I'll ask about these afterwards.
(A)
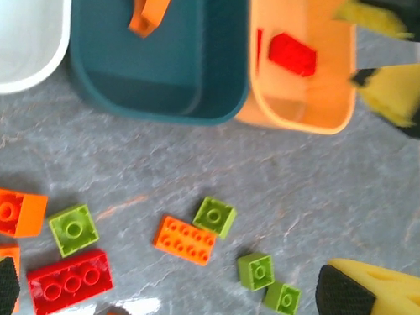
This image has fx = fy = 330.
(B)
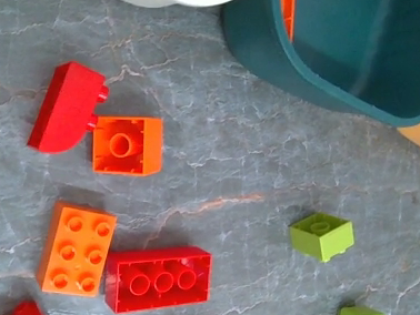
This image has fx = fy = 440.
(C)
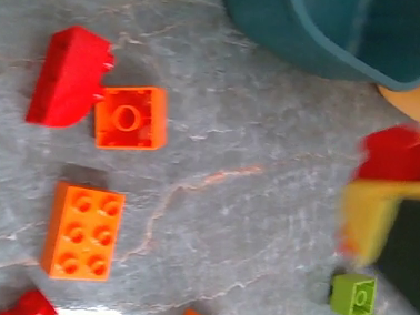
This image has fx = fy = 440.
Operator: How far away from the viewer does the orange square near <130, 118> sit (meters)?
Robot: around 0.227 m
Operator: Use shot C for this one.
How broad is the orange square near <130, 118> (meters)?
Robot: around 0.038 m
